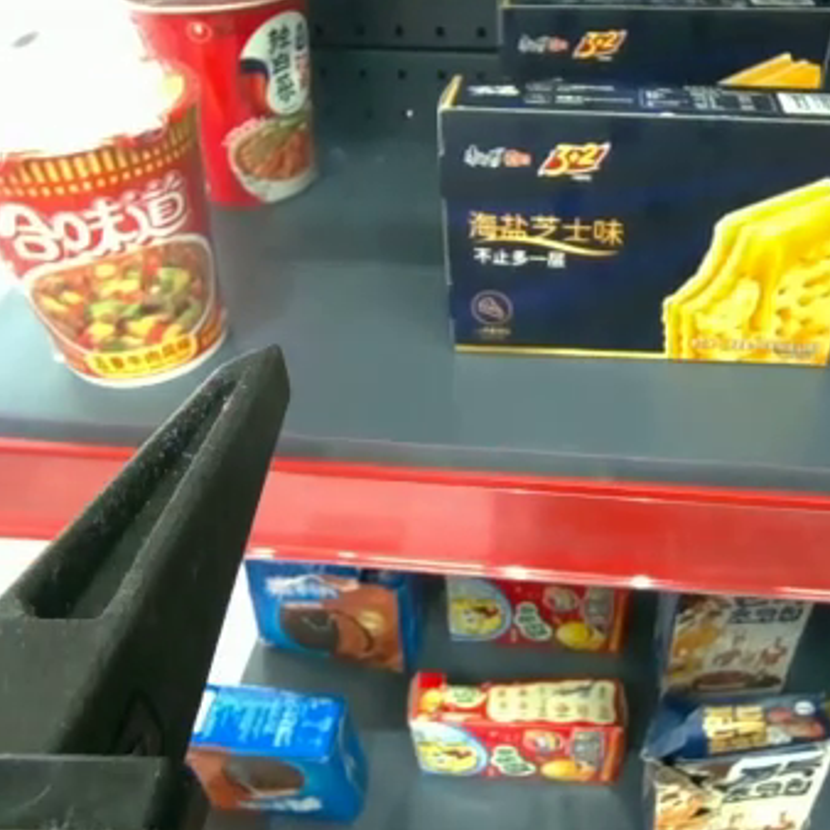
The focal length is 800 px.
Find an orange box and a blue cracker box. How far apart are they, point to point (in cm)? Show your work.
Orange box: pixel (494, 730), depth: about 57.2 cm
Blue cracker box: pixel (276, 757), depth: about 53.6 cm
Gap in the image plane: about 14.5 cm
Depth gap = 57.2 - 53.6 = 3.6 cm
Total distance = sqrt(gap in the image plane^2 + depth gap^2) = sqrt(14.5^2 + 3.6^2) = 14.9 cm
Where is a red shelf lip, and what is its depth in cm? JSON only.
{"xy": [664, 536], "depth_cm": 29.3}
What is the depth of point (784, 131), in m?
0.27
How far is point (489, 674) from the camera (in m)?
0.67
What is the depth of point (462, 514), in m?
0.30
